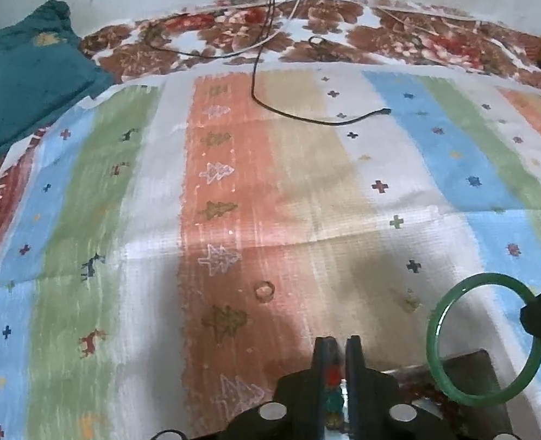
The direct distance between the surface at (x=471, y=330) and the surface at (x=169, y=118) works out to 493 millimetres.
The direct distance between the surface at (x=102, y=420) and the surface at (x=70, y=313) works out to 115 millimetres.
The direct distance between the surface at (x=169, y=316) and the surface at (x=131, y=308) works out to 42 millimetres.
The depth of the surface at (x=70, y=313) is 287 millimetres.
